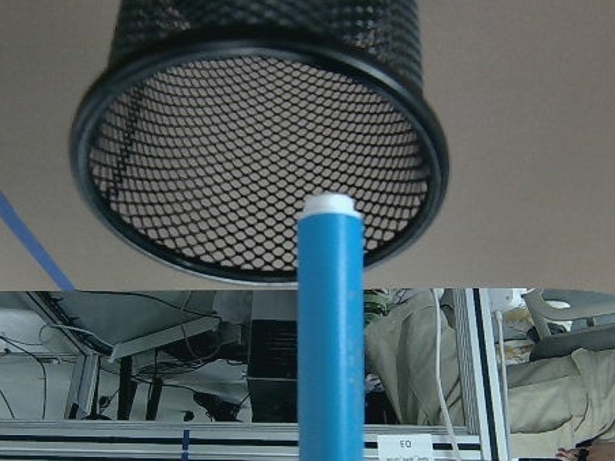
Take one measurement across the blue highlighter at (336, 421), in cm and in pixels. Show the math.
True size ≈ 1.2 cm
Opposite edges: (298, 422), (363, 421)
Apparent size = √((363 - 298)² + (422 - 421)²) = 65 px
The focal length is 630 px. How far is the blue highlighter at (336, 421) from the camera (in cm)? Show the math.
Distance from the camera = focal length · true size / apparent size = 630 · 1.2 / 65 = 11.6 cm
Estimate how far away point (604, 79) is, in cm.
30.1
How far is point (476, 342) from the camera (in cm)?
86.6
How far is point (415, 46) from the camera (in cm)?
20.0
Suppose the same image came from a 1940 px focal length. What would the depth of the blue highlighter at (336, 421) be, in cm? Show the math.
Distance from the camera = focal length · true size / apparent size = 1940 · 1.2 / 65 = 35.8 cm
